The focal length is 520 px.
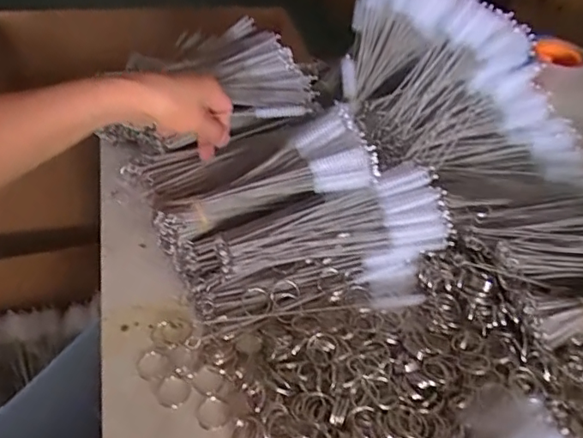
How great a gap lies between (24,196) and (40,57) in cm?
47.1

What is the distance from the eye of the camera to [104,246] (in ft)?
1.616

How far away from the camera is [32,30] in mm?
1169

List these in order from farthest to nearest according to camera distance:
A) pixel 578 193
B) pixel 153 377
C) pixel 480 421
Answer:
pixel 578 193 → pixel 153 377 → pixel 480 421

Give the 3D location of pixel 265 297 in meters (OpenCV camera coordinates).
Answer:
(-0.022, 0.067, 0.449)

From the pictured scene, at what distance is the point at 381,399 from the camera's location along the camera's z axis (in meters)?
0.380

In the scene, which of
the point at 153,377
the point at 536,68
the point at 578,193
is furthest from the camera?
the point at 536,68

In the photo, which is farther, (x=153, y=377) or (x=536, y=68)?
(x=536, y=68)

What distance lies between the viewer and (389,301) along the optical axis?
0.456m

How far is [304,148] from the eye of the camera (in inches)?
19.73

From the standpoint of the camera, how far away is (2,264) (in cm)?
87.0

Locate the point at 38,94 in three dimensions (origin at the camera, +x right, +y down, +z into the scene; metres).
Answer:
(-0.211, -0.104, 0.442)

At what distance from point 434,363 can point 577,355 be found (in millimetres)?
121

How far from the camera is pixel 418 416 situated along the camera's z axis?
374 millimetres

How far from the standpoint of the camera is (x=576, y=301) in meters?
0.433

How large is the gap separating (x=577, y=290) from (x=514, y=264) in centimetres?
6.0

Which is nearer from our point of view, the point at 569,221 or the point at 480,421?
the point at 480,421

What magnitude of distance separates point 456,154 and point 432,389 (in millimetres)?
314

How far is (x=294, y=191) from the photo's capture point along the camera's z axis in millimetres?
487

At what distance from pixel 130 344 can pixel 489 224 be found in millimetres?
342

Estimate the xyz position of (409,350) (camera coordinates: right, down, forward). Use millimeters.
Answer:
(93, 104, 413)

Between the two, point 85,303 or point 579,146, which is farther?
point 85,303

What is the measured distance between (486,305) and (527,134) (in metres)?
0.259
